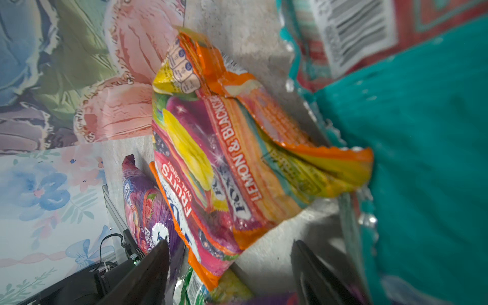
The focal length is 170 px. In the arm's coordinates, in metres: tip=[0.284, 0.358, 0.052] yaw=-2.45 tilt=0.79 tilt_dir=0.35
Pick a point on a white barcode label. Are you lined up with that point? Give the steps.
White barcode label: pixel (356, 24)
Going straight down, the gripper lands at: (230, 249)
Error right in the picture ≈ 0.044 m
Error up in the picture ≈ 0.092 m
Picture right, in the arm's axes = (cos(yaw), sin(yaw)) = (cos(-2.45), sin(-2.45)) = (-0.770, -0.638)
Picture up, in the arm's axes = (-sin(yaw), cos(yaw)) = (0.638, -0.770)
Move = error right × picture right + error up × picture up = 0.044 × (-0.770, -0.638) + 0.092 × (0.638, -0.770) = (0.025, -0.099) m
New position = tip + move = (0.284, 0.358) + (0.025, -0.099) = (0.309, 0.259) m
Length of the move = √(0.025² + (-0.099)²) = 0.102 m
Lined up (within 0.02 m)? 0.102 ≥ 0.02, so no
